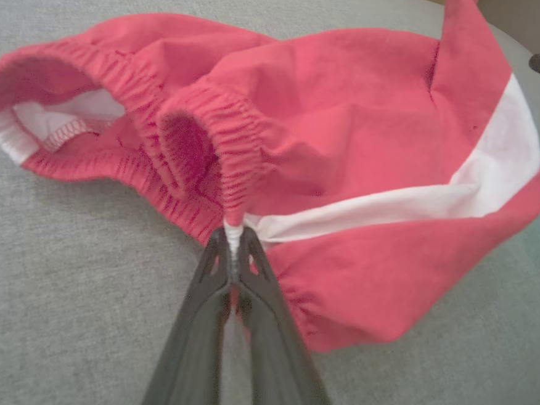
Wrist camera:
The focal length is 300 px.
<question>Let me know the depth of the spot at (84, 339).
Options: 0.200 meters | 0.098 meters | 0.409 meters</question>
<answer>0.098 meters</answer>
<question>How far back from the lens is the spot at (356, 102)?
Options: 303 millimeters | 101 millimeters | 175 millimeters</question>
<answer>175 millimeters</answer>
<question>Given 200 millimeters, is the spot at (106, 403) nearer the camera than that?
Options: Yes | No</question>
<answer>Yes</answer>
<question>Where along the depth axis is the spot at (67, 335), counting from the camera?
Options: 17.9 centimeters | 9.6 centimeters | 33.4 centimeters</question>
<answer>9.6 centimeters</answer>
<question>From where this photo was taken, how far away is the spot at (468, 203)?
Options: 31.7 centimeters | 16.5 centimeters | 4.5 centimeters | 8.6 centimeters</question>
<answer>16.5 centimeters</answer>
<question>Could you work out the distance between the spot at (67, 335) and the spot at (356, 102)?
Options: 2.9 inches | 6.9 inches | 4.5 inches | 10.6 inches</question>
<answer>6.9 inches</answer>
